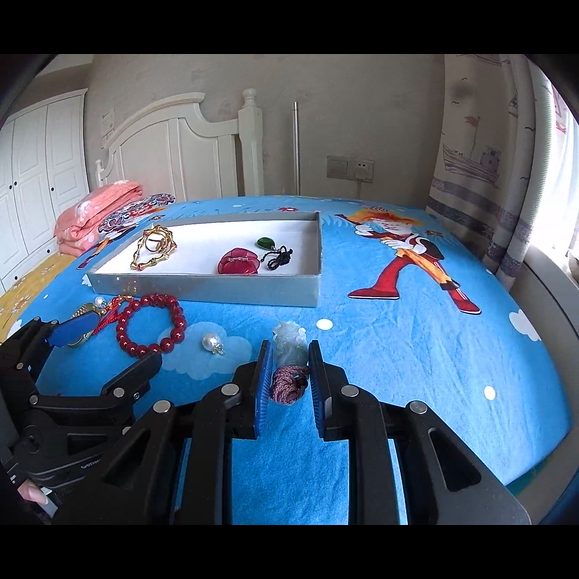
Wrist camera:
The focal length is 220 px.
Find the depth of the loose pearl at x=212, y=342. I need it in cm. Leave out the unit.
15.0
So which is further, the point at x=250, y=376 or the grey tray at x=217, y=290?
grey tray at x=217, y=290
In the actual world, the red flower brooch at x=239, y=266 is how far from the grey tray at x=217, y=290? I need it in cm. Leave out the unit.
3.3
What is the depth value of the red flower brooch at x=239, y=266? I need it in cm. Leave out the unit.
20.7
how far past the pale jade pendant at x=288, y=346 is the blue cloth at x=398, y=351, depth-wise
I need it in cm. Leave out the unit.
3.0
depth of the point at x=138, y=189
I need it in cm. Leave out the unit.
102.4
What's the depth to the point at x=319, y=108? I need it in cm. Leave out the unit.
61.9
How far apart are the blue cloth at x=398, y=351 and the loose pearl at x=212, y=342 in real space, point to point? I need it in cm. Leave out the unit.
13.7
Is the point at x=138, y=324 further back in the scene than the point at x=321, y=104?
nope
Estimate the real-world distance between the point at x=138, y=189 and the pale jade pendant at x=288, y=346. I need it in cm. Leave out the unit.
146.4
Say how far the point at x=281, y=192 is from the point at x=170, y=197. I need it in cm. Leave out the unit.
49.7
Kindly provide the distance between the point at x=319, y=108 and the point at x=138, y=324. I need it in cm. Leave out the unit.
88.2
